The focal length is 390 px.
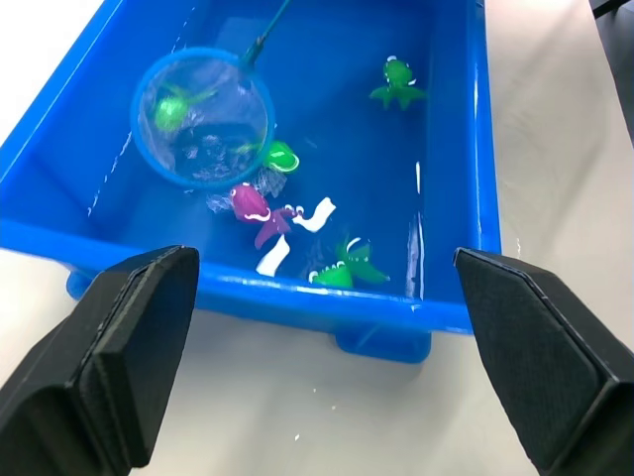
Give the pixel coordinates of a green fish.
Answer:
(170, 108)

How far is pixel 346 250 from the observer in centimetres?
19.7

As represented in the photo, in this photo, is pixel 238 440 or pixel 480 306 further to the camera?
pixel 238 440

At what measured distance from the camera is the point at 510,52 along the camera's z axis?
292 millimetres

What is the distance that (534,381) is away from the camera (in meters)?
0.069

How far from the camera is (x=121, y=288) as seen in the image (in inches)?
2.72

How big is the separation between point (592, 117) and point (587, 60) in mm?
62

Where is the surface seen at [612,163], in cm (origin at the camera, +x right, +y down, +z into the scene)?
(19.5, -5.0, 25.1)

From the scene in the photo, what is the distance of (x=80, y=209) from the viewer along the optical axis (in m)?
0.185

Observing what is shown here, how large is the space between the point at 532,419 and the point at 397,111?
0.208 m

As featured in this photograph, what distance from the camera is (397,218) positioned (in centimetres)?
20.8

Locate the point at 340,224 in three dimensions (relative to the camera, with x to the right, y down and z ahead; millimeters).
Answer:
(13, -8, 202)

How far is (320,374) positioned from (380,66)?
7.84 inches

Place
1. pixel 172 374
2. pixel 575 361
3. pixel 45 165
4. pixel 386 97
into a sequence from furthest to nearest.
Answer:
pixel 386 97
pixel 45 165
pixel 172 374
pixel 575 361

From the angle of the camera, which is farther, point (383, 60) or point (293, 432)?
point (383, 60)

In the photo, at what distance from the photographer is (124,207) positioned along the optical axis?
199 millimetres

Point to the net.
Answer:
(203, 118)

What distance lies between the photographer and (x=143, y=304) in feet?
0.215
